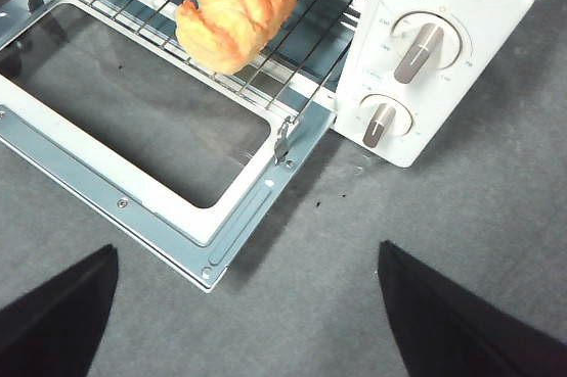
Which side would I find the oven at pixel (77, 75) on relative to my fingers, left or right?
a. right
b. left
b
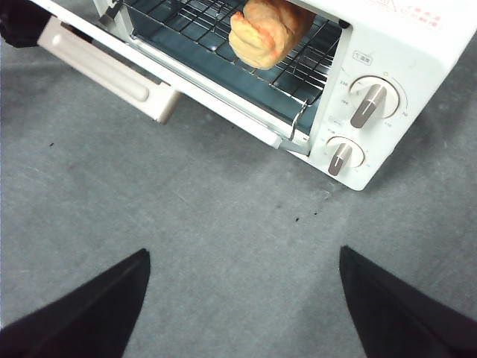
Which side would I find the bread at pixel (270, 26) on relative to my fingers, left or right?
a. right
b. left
a
